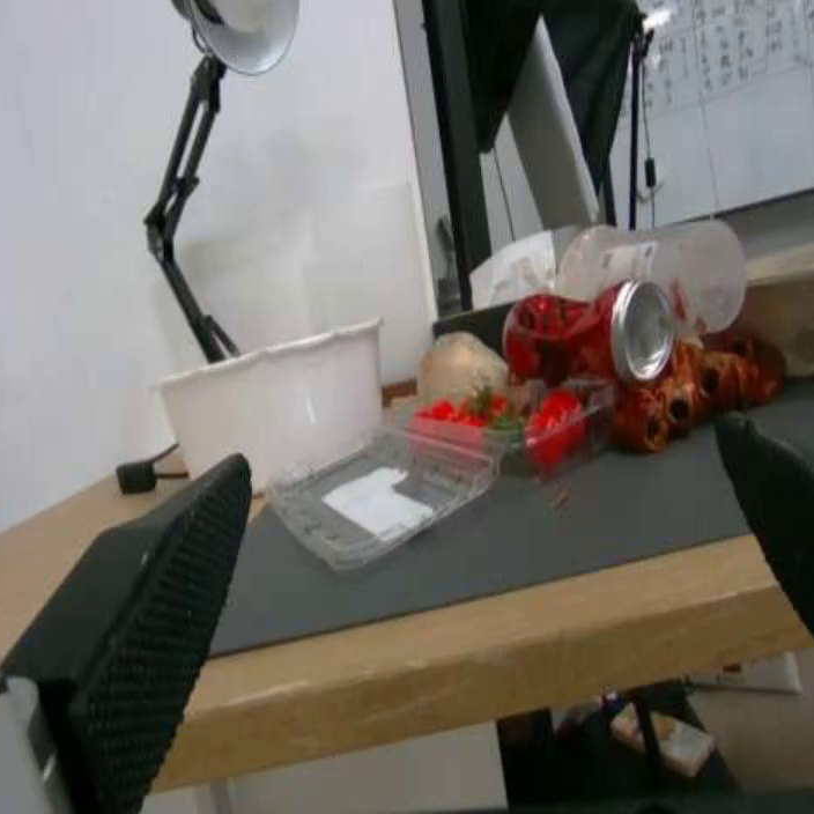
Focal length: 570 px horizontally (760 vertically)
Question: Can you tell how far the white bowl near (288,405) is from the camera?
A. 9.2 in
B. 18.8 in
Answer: B. 18.8 in

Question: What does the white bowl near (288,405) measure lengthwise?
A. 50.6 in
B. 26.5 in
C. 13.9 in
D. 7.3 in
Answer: D. 7.3 in

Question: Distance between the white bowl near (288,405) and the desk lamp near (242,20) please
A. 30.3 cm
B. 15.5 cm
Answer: A. 30.3 cm

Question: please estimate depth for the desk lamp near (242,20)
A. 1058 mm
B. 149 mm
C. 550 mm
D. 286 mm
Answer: C. 550 mm

